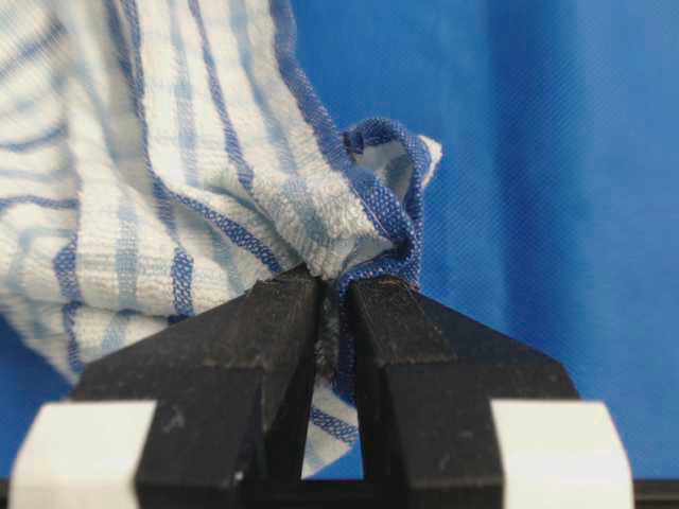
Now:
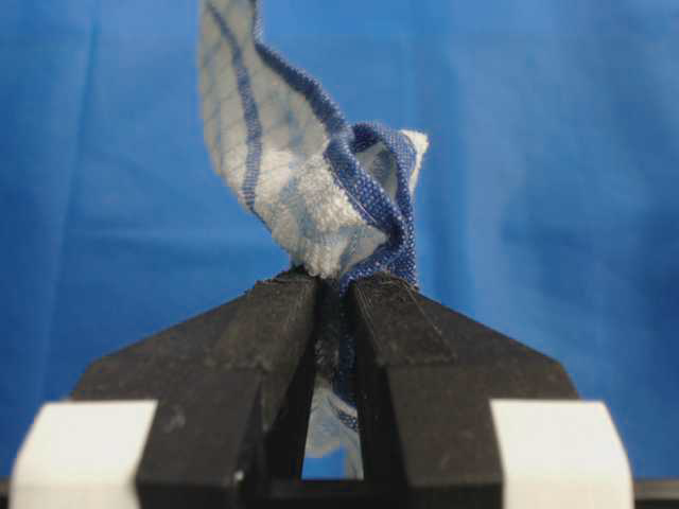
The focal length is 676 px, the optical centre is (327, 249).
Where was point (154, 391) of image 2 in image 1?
on the gripper
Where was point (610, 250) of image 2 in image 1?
out of view
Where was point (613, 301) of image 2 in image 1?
out of view
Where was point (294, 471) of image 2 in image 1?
on the gripper
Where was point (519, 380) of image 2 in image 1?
on the gripper
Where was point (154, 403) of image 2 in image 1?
on the gripper
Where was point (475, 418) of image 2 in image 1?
on the gripper
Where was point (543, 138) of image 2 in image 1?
out of view
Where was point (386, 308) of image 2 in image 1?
on the gripper
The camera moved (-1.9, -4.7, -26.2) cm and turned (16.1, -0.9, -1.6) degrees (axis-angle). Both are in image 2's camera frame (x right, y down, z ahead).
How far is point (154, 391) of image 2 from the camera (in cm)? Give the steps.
In image 1: it moves with the camera, so can't triangulate
Depth ≈ 8.9 cm
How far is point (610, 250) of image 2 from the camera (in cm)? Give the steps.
In image 1: out of view, so can't triangulate
Depth ≈ 53.5 cm
